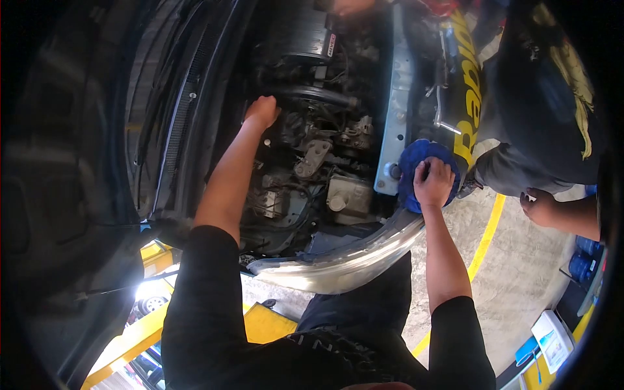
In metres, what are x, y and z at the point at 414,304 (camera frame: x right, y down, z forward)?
(0.357, 0.354, 0.532)

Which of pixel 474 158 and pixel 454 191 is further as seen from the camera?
pixel 474 158

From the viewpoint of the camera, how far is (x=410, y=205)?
0.472 metres

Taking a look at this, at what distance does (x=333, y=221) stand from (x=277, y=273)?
0.294m

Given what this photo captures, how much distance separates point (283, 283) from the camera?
535mm

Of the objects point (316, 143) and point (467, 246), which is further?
point (467, 246)

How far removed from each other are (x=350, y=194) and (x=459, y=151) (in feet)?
1.235

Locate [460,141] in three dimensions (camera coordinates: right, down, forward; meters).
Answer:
(0.396, -0.148, 0.390)

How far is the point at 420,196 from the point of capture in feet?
1.419

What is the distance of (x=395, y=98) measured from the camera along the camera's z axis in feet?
1.447

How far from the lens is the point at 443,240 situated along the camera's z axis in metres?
0.325

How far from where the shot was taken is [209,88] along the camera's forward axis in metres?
0.414

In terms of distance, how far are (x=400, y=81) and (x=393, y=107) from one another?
0.085 m

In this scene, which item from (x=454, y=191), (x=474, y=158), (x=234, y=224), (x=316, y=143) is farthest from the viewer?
(x=474, y=158)

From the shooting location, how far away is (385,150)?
468 millimetres

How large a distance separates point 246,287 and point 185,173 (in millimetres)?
1602

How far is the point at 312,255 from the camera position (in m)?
0.494

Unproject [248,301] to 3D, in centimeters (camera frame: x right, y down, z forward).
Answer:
(-59.6, 104.5, 178.5)

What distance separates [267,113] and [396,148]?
32.7 cm

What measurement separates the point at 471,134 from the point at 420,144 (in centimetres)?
16.5

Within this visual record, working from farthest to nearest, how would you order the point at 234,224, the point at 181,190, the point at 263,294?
the point at 263,294 > the point at 181,190 > the point at 234,224

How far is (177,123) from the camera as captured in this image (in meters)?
0.419
